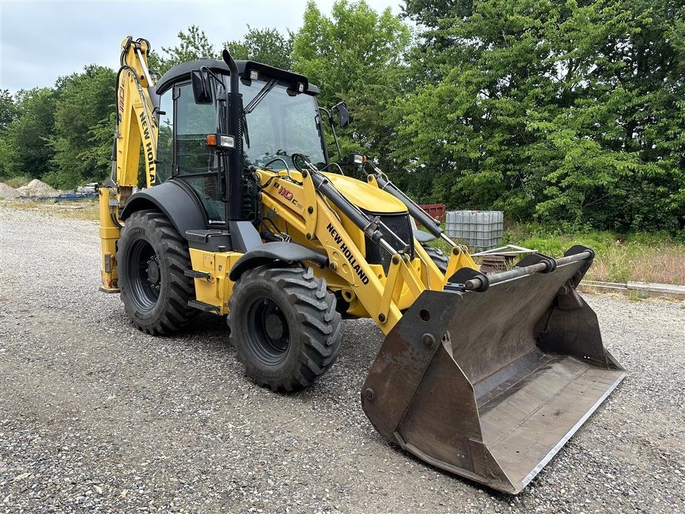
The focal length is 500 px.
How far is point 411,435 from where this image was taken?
3.02m

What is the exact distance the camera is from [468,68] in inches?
581

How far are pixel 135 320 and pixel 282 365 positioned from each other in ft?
8.32

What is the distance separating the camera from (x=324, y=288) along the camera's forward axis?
3787 mm

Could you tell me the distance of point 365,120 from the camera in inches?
736

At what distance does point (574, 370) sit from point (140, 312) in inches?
175

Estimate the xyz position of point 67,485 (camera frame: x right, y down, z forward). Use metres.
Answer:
(-1.52, 1.26, 2.73)

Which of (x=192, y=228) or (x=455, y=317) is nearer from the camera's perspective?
(x=455, y=317)

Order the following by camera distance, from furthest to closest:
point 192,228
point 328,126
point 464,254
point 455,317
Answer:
1. point 328,126
2. point 192,228
3. point 464,254
4. point 455,317

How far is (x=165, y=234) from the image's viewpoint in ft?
16.8

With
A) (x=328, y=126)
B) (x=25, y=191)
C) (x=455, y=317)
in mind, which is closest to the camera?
(x=455, y=317)

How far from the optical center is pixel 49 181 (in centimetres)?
4488

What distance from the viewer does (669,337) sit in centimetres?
564

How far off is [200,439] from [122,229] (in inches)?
135

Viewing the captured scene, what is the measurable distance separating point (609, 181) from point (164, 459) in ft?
41.5

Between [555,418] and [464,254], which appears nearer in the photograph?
[555,418]

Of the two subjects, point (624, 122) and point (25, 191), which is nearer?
point (624, 122)

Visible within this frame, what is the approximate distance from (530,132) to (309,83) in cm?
1025

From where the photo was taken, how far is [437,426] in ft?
9.48

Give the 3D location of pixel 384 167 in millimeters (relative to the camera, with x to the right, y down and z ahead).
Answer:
(1683, -3537, 19625)

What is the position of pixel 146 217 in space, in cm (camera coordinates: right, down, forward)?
(-212, -43, 538)

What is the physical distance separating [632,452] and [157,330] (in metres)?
4.45

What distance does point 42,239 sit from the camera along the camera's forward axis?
14.2 metres
